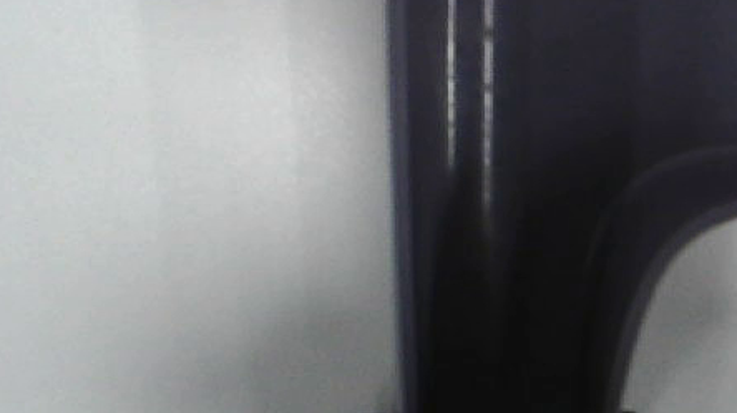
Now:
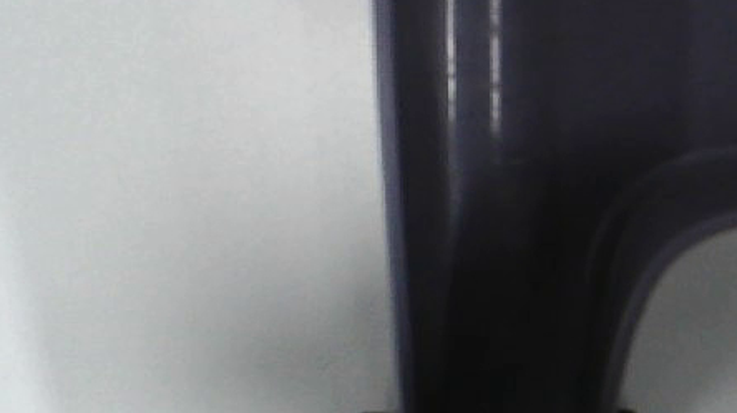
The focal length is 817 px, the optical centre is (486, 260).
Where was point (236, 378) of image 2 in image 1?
out of view
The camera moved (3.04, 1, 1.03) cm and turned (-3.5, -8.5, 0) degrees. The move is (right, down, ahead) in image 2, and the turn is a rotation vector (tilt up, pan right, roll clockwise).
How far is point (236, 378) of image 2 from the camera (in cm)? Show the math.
In image 1: out of view, so can't triangulate
Depth ≈ 11.8 cm
